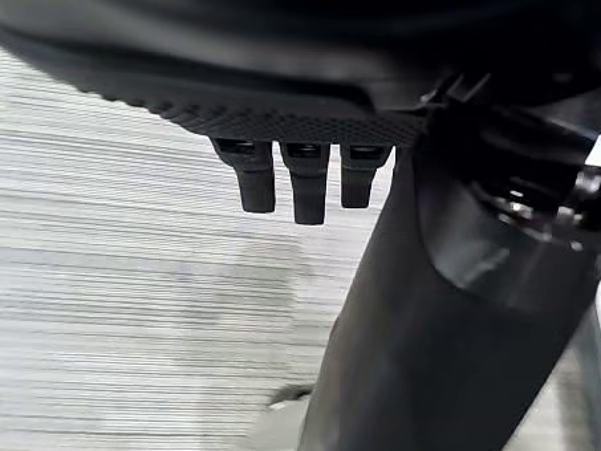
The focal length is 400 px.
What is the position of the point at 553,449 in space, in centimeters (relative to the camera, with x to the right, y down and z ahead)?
(37.7, 33.5, 56.2)

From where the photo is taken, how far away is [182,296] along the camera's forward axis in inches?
24.77

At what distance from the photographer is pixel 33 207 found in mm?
662

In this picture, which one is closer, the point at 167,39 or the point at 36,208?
the point at 167,39

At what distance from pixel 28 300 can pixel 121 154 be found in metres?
0.242

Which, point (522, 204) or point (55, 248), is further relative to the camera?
point (55, 248)

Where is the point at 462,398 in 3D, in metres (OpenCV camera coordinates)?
(0.026, 0.028, 0.062)

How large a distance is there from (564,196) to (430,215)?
19mm

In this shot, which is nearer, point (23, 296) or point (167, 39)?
point (167, 39)

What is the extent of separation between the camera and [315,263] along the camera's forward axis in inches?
25.28

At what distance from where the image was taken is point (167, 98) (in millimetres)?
67

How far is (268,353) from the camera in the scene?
2.005 feet

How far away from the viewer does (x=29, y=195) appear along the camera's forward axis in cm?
66.1

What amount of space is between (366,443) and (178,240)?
61.1cm

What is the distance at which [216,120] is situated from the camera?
77 mm

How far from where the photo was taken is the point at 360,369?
72 millimetres

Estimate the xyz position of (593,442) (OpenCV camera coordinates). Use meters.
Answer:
(0.441, 0.328, 0.558)

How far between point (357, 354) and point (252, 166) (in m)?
0.093

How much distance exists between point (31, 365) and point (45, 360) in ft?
0.060

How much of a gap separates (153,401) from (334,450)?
58.5 cm

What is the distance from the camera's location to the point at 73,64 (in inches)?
2.36
